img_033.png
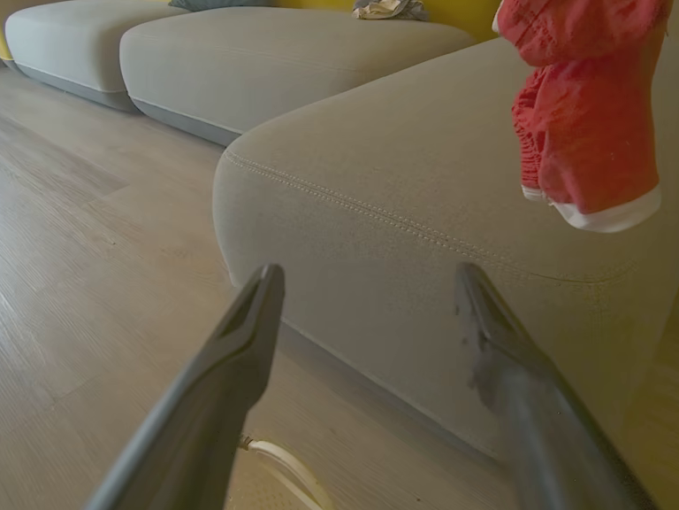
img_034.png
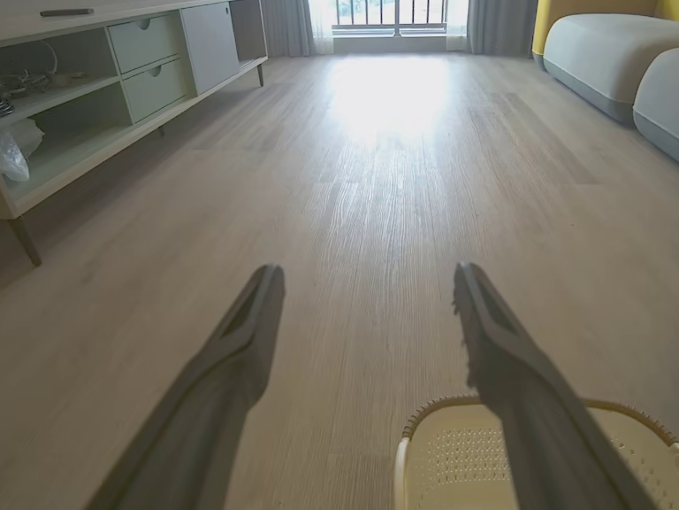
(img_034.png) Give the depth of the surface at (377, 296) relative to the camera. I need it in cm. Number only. 91.2
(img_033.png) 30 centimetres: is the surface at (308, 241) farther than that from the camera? yes
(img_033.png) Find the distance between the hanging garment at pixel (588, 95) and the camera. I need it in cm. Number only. 18.7
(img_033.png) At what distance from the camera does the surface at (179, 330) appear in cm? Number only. 81.3
